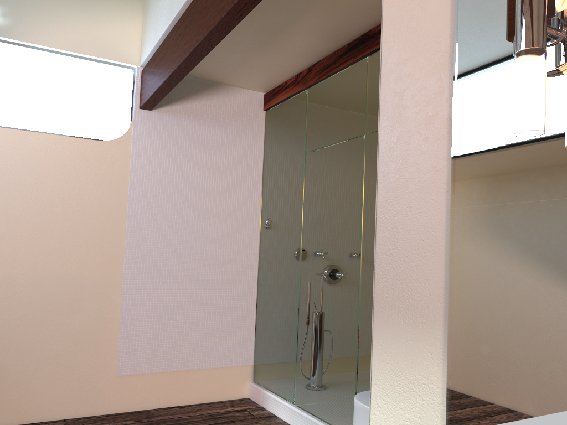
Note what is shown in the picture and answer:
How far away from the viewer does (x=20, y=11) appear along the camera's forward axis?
3304mm

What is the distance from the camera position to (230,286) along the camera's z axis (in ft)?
12.8

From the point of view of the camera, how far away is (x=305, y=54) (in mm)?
3341

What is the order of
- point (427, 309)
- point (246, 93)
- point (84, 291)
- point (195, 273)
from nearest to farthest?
point (427, 309), point (84, 291), point (195, 273), point (246, 93)

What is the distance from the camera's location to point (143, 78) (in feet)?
11.8

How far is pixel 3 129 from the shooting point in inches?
126

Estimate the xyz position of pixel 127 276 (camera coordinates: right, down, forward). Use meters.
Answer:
(-1.12, 0.32, 3.53)

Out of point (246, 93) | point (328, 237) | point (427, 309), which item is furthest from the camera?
point (246, 93)

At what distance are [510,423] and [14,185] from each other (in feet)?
10.7

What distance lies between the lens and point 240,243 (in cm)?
396

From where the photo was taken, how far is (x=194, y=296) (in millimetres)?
3765

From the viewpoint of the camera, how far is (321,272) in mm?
3197

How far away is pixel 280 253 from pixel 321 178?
73 cm

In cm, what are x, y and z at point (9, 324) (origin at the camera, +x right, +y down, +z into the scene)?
(-178, 60, 317)

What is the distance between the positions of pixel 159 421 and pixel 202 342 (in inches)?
25.8

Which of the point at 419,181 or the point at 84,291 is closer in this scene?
the point at 419,181

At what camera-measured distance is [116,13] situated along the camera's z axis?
11.9ft

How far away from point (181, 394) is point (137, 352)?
49 cm

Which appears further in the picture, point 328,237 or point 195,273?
point 195,273

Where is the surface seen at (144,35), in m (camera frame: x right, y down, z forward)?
(-1.02, -1.44, 3.59)

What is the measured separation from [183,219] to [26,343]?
1.34 meters

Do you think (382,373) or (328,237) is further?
(328,237)

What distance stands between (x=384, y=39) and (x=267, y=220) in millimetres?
2820
